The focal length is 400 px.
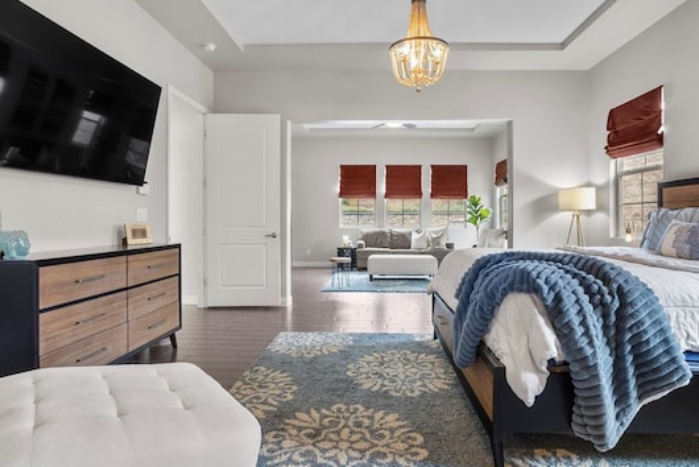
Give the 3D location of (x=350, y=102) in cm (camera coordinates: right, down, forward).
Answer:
(2, -161, 484)

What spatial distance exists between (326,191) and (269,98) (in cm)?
409

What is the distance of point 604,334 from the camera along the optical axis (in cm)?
146

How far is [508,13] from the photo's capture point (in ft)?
11.6

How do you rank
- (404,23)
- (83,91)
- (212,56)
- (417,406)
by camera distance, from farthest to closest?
(212,56), (404,23), (83,91), (417,406)

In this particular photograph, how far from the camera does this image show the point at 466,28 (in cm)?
383

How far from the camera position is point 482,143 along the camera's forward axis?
28.1 feet

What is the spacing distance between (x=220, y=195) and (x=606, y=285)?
13.5 ft

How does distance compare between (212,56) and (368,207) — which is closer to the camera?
(212,56)

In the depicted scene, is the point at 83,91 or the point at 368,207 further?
the point at 368,207

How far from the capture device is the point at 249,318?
4249 millimetres

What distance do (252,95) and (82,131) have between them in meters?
2.55

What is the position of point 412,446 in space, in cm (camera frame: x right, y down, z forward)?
(29, 96, 181)

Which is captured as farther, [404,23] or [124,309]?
[404,23]

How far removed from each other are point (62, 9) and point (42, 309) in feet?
6.30

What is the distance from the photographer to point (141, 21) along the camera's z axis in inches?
136

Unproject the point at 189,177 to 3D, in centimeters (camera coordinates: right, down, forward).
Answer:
(-190, -68, 489)

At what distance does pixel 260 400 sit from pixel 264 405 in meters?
0.07

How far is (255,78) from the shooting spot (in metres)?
4.90

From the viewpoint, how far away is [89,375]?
1.53 metres

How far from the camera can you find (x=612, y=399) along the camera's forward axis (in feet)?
4.74

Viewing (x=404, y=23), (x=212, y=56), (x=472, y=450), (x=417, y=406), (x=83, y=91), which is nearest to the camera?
(x=472, y=450)

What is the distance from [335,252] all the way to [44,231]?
6.64 m
